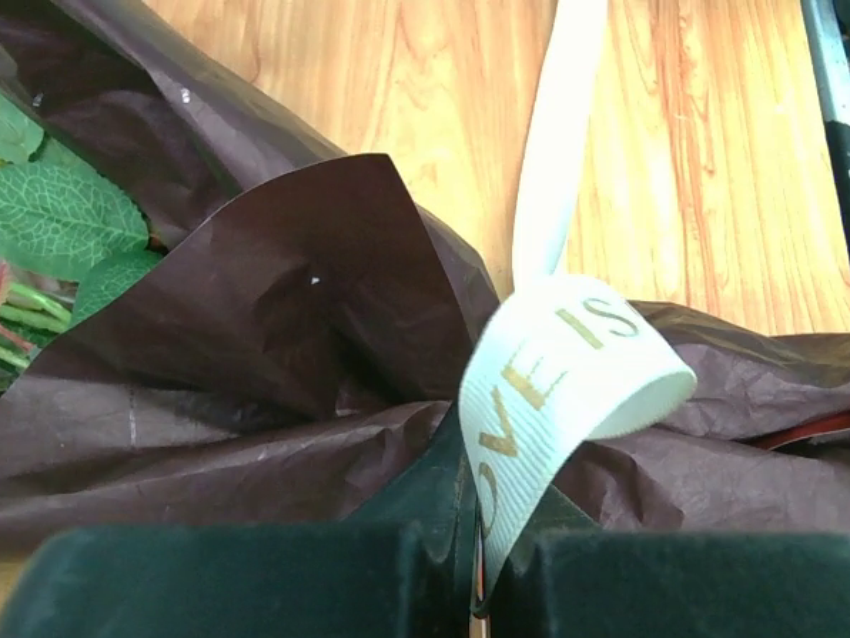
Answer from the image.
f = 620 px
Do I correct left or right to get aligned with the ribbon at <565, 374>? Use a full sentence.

In this image, the ribbon at <565, 374> sits on the gripper's right.

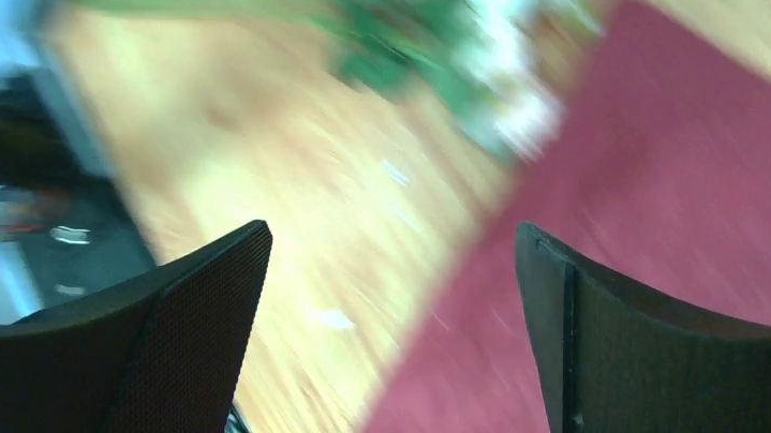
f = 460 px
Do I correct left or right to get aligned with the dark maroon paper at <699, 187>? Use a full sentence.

In this image, the dark maroon paper at <699, 187> sits on the gripper's right.

